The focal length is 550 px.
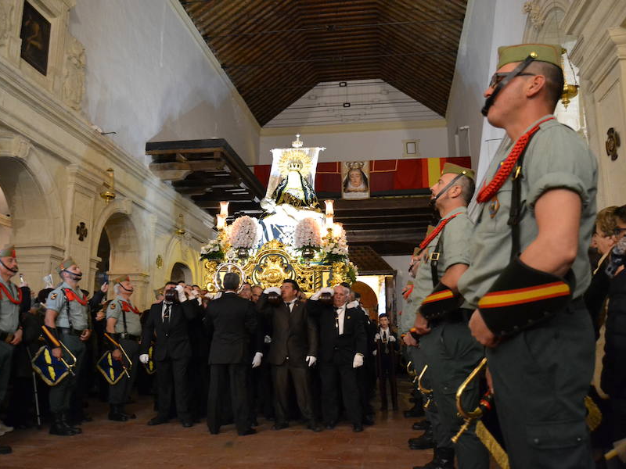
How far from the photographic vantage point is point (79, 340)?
565cm

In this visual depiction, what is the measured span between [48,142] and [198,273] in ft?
24.1

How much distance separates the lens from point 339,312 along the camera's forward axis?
240 inches

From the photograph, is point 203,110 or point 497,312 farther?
point 203,110

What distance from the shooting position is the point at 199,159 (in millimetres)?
12199

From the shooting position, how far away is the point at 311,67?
20485mm

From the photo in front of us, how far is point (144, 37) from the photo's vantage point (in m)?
12.3

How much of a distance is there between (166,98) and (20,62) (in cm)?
550

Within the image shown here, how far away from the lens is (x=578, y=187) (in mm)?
1327

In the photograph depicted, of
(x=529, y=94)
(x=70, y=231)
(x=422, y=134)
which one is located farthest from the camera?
(x=422, y=134)

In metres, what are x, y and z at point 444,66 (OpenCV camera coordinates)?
(4.35, -5.59, 18.15)

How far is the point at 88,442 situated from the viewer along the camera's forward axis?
4.93 meters

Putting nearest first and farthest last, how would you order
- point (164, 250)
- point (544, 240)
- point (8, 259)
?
point (544, 240)
point (8, 259)
point (164, 250)

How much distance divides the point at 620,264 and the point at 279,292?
4.15 metres

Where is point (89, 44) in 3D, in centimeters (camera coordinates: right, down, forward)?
(-402, -343, 988)

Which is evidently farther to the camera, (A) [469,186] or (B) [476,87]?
(B) [476,87]

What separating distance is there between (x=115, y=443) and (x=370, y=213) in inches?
490

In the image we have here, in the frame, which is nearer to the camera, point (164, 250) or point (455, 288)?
point (455, 288)

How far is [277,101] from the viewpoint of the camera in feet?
71.7

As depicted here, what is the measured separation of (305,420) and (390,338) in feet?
6.01

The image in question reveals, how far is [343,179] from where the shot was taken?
16.0 metres

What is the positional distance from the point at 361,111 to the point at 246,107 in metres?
4.86

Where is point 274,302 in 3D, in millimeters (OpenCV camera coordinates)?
(-425, 742, 6014)
